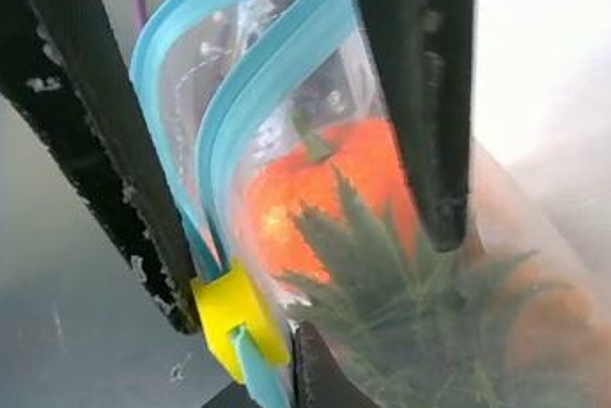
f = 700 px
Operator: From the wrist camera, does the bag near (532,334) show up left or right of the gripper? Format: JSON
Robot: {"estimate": "right"}
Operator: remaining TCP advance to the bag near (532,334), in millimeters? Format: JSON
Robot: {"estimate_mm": 79}
